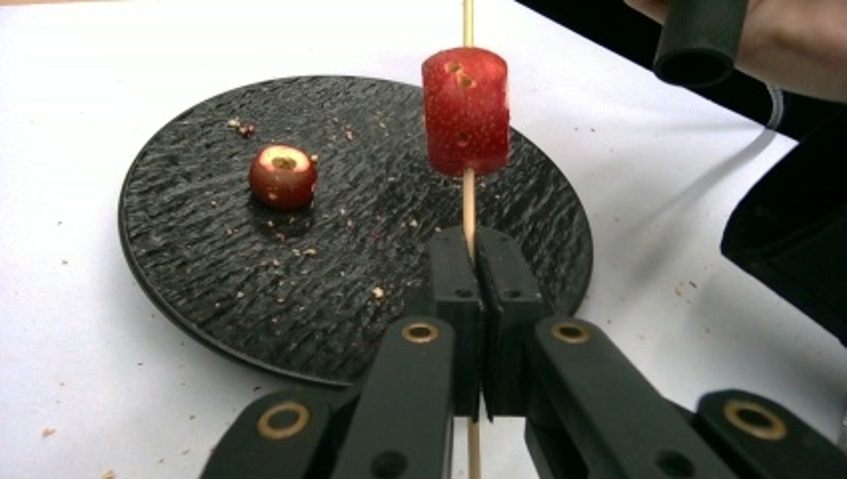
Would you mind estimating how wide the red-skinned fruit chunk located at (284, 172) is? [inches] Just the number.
1.1

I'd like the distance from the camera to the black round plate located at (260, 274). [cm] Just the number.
16.7

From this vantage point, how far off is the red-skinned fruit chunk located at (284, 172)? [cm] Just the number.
18.9

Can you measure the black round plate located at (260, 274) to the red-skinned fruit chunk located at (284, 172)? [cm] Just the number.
4.8

